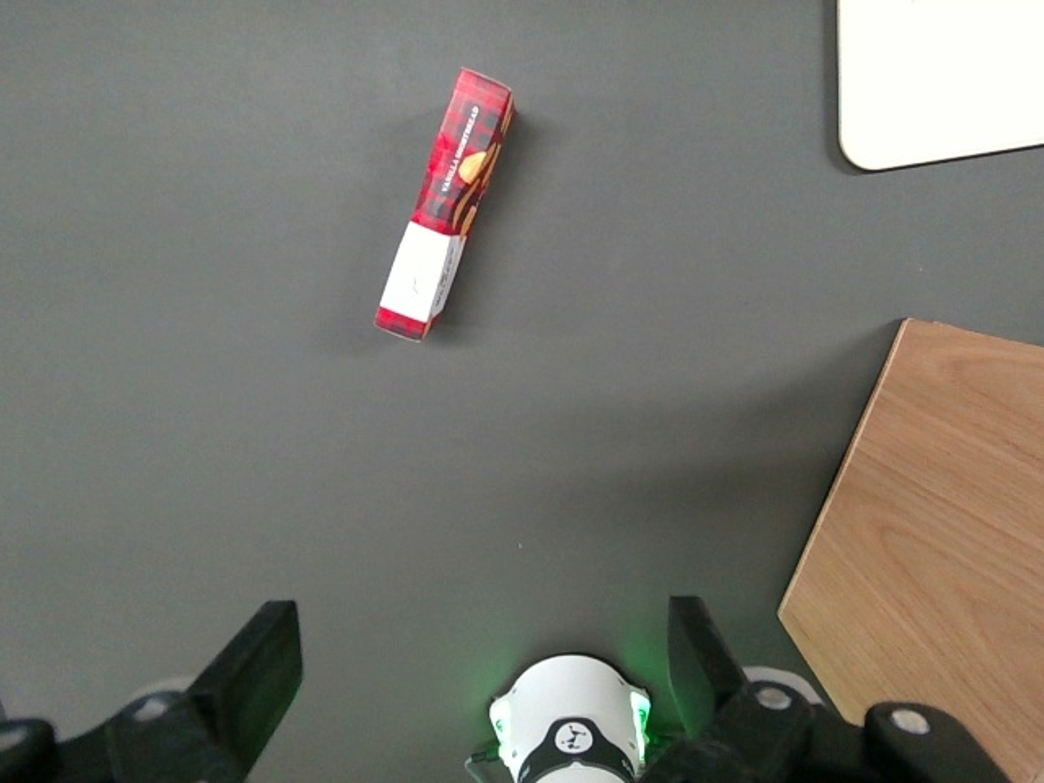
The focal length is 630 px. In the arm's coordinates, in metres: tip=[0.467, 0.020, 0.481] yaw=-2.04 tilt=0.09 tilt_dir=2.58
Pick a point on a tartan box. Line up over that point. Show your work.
Tartan box: pixel (465, 150)
Going straight down, the gripper lands at: (514, 331)
Error right in the picture ≈ -0.034 m
Error up in the picture ≈ 0.155 m
Picture right, in the arm's axes = (cos(yaw), sin(yaw)) = (cos(-2.04), sin(-2.04)) = (-0.452, -0.892)
Picture up, in the arm's axes = (-sin(yaw), cos(yaw)) = (0.892, -0.452)
Move = error right * picture right + error up * picture up = -0.034 * (-0.452, -0.892) + 0.155 * (0.892, -0.452) = (0.154, -0.040) m
Goal = tip + move = (0.467, 0.020) + (0.154, -0.040) = (0.621, -0.020) m
Length of the move = sqrt(0.154^2 + (-0.040)^2) = 0.159 m
Lined up before moving (within 0.02 m)? 0.159 >= 0.02, so no
